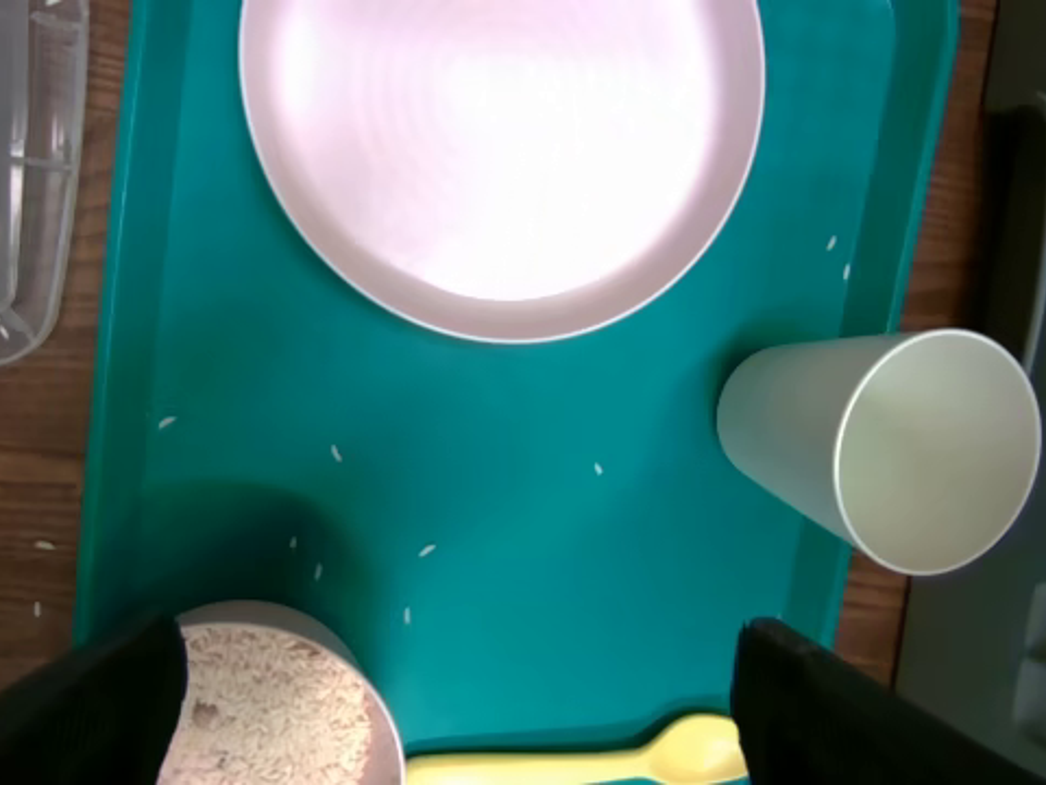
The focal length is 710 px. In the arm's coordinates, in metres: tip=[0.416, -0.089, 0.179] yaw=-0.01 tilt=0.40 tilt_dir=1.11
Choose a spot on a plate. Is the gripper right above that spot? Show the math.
Plate: pixel (506, 140)
Going straight down, the gripper lands at: (373, 436)
Offset right in the picture ≈ 0.050 m
Offset up in the picture ≈ 0.111 m
Picture right, in the arm's axes = (cos(yaw), sin(yaw)) = (cos(-0.01), sin(-0.01)) = (1.000, -0.010)
Picture up, in the arm's axes = (-sin(yaw), cos(yaw)) = (0.010, 1.000)
Move = offset right · picture right + offset up · picture up = 0.050 · (1.000, -0.010) + 0.111 · (0.010, 1.000) = (0.051, 0.111) m
New position = tip + move = (0.416, -0.089) + (0.051, 0.111) = (0.467, 0.022) m
Length of the move = √(0.051² + 0.111²) = 0.122 m
Lined up (within 0.02 m)? 0.122 ≥ 0.02, so no
